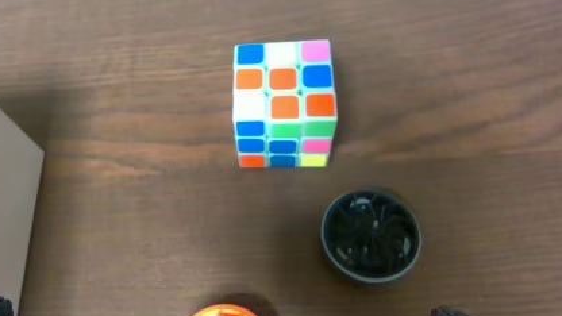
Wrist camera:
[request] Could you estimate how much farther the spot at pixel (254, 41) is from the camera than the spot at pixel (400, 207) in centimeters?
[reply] Close to 9.0 centimeters.
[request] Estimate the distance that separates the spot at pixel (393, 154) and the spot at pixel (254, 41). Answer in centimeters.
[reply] Roughly 13.5 centimeters in a straight line.
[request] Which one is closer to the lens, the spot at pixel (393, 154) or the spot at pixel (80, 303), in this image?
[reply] The spot at pixel (80, 303) is in front.
